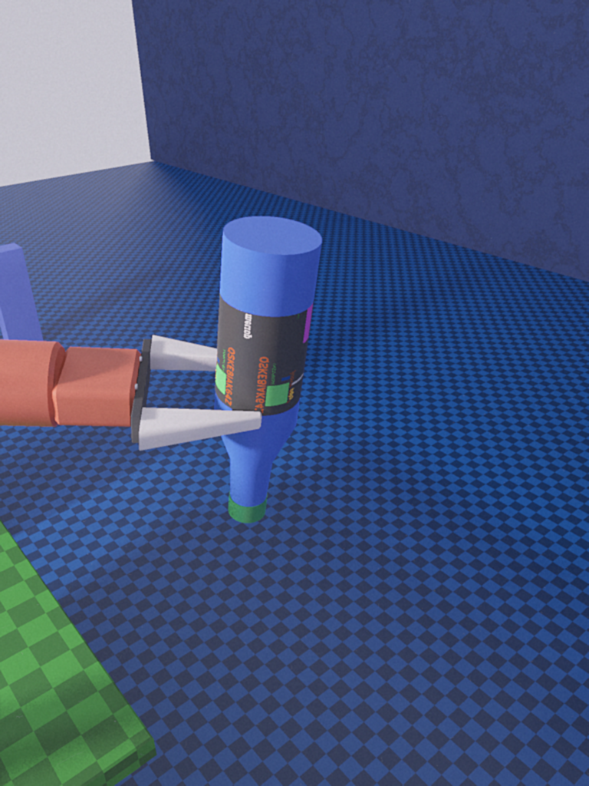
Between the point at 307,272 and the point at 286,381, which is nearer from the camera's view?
the point at 307,272

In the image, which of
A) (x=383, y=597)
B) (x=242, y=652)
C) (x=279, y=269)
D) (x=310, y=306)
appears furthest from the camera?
(x=383, y=597)

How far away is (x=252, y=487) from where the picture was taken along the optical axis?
506mm

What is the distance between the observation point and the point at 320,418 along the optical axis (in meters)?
2.210

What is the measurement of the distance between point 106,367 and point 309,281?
0.494ft

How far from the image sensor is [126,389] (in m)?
0.434

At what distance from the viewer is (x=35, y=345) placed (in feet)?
1.443

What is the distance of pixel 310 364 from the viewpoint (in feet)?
8.337

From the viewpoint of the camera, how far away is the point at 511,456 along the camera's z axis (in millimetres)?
2010

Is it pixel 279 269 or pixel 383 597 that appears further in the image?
pixel 383 597

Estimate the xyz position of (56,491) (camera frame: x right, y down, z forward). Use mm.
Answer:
(-673, 278, 1905)

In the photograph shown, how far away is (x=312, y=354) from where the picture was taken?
261.2 centimetres

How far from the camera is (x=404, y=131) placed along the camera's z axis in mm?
3730

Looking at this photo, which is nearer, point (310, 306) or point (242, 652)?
point (310, 306)

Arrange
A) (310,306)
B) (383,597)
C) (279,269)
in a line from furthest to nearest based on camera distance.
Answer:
(383,597), (310,306), (279,269)

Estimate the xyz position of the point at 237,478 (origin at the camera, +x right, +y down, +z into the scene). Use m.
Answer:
(-0.043, 0.064, 0.504)

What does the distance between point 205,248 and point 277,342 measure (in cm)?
346.0

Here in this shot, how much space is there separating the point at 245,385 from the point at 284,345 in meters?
0.038

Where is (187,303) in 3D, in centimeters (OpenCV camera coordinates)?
(-48.8, -40.7, 307.4)

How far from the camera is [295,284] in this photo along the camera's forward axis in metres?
0.400

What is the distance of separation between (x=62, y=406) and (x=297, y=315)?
16.1 centimetres

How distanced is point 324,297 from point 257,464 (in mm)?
2670

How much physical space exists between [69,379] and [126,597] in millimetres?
1248
